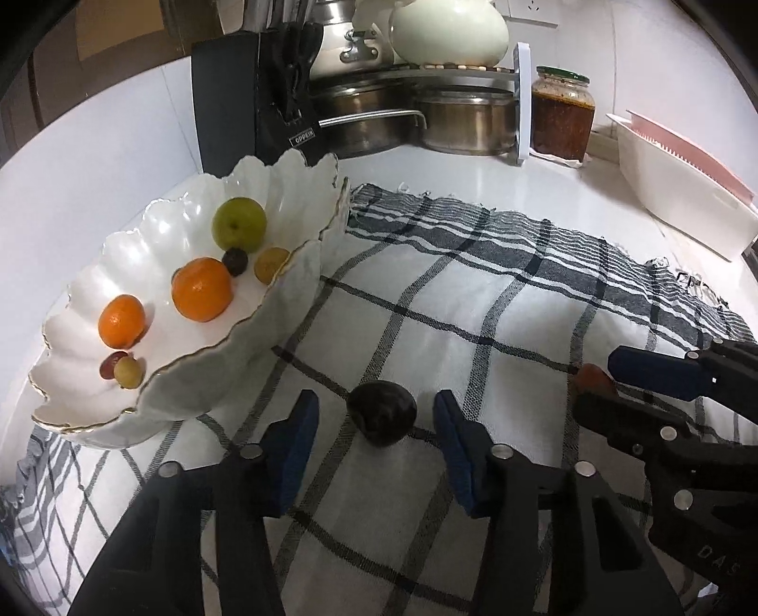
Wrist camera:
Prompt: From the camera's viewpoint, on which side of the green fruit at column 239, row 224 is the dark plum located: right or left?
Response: right

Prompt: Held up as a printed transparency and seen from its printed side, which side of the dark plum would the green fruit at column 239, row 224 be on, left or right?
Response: left

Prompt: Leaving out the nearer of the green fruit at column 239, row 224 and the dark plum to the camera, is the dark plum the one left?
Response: no

